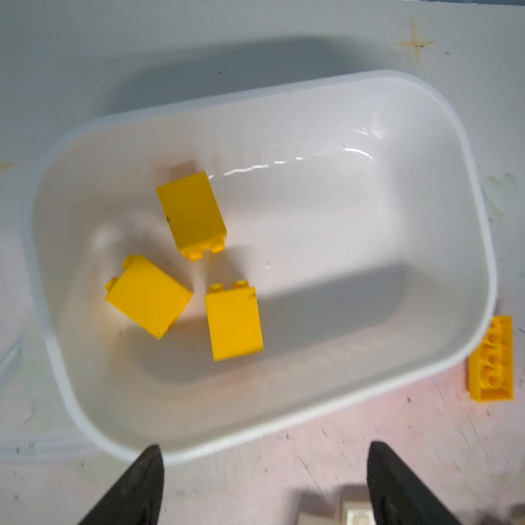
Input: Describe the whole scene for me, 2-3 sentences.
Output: A white plastic tub sits on a pale, scuffed surface with three yellow toy bricks inside it. Another yellow brick lies outside the tub on the right, and some whitish pieces are partly visible at the bottom edge. Two dark gripper fingers poke in from the bottom of the frame.
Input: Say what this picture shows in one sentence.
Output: A gripper's view of a white tub holding three yellow toy bricks, with another yellow brick outside it on the right.
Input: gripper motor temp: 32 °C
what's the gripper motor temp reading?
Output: The gripper motor is at 32 °C.
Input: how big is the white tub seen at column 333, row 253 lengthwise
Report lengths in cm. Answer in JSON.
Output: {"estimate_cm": 24.5}
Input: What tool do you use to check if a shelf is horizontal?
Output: A spirit level
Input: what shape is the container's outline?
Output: Rectangle with rounded corners
